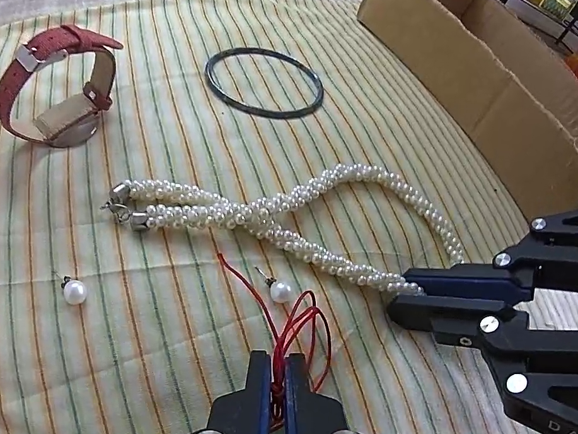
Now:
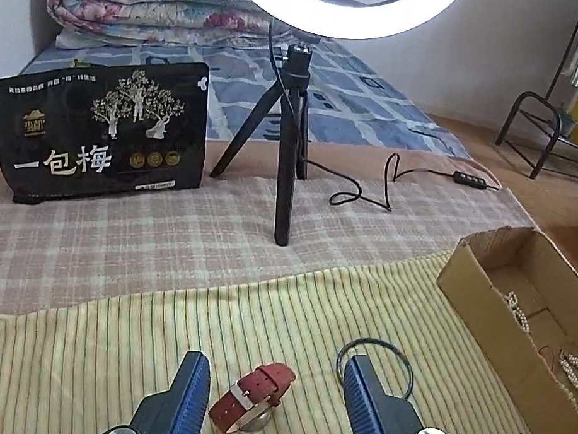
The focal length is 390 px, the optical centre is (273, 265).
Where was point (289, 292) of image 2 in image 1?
[152, 10]
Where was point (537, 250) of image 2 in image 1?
[487, 13]
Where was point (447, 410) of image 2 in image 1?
[377, 130]
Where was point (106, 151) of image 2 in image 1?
out of view
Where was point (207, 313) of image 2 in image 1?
hidden
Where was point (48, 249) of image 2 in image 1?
out of view
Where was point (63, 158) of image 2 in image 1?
out of view
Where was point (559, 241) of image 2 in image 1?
hidden
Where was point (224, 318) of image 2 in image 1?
hidden
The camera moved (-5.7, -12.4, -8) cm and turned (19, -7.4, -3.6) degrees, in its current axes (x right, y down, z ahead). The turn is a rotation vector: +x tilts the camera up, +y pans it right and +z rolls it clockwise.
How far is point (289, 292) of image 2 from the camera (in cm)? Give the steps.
In image 1: (152, 10)
Lens distortion: too large to triangulate
Estimated depth: about 35.5 cm
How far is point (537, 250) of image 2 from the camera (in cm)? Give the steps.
In image 1: (487, 13)
Lens distortion: too large to triangulate
Estimated depth: about 41.7 cm
